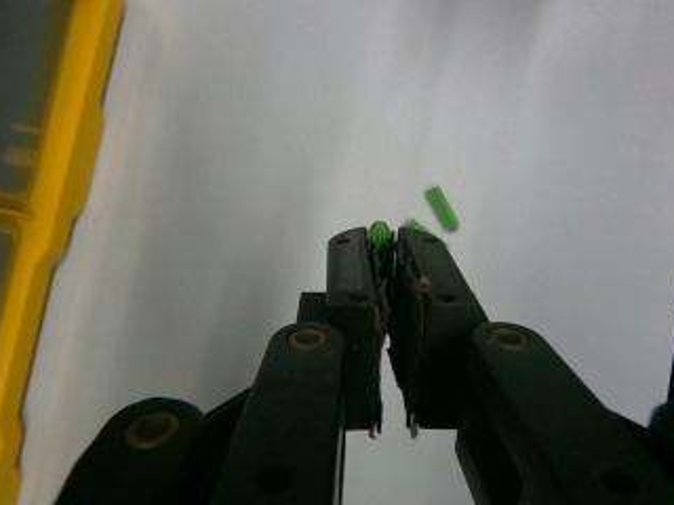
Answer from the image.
distance from camera to the spot at (531, 306) = 9.4 in
the spot at (493, 377) camera range = 2.5 in
Euclidean distance the spot at (493, 377) to the spot at (529, 62) = 9.3 in
the spot at (201, 114) or the spot at (430, 289) nearer camera = the spot at (430, 289)
straight-line distance the spot at (304, 53) to the spot at (430, 289) = 8.1 in
the spot at (529, 62) depth = 9.7 in
the spot at (304, 53) observed depth = 9.8 in
